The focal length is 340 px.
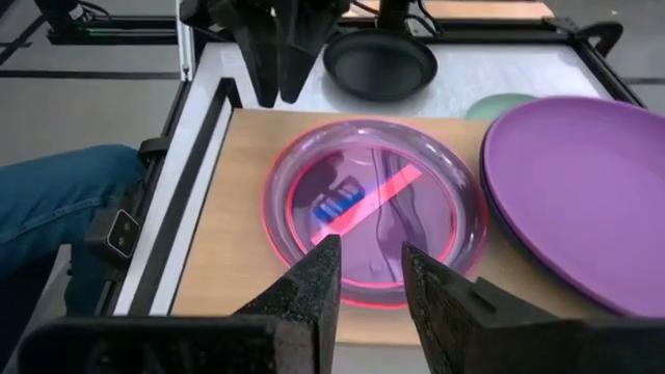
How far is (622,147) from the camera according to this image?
28.2cm

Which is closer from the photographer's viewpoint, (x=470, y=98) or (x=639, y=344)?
(x=639, y=344)

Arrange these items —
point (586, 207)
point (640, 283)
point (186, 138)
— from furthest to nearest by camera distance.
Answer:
point (186, 138), point (586, 207), point (640, 283)

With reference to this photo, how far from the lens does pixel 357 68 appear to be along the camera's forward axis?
57.4 cm

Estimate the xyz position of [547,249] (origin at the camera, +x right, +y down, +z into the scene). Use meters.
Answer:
(0.125, 0.037, 0.197)

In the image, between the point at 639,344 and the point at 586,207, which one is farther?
the point at 586,207

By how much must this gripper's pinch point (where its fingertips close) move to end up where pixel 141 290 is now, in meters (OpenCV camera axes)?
(-0.110, 0.034, 0.062)

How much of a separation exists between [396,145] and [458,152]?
53 millimetres

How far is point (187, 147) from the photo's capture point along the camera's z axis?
0.471 m

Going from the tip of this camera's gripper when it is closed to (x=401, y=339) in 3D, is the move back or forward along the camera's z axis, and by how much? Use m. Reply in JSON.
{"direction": "forward", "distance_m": 0.086}

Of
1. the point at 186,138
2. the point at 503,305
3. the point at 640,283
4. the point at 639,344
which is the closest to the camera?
the point at 639,344

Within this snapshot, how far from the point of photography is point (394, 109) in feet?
1.722

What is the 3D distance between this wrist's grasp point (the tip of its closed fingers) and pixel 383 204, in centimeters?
14.5

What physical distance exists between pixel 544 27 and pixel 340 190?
2.179 ft

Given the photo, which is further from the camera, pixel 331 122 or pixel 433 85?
pixel 433 85

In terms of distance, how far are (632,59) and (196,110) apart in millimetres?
2574

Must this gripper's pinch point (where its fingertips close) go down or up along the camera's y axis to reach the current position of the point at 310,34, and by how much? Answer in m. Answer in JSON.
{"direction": "up", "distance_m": 0.126}

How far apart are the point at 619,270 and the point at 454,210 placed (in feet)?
0.365

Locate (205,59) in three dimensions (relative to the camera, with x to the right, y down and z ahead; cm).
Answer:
(-23.1, -22.9, 59.7)

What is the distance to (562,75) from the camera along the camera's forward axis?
0.590 meters

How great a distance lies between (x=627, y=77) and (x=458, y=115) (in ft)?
6.881

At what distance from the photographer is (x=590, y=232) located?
23.9cm

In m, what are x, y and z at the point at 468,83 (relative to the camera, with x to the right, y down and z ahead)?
(0.227, -0.177, 0.568)

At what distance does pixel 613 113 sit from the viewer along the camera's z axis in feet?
0.921

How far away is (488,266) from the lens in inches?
8.78

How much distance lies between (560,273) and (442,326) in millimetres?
158

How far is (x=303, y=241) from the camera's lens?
0.231 m
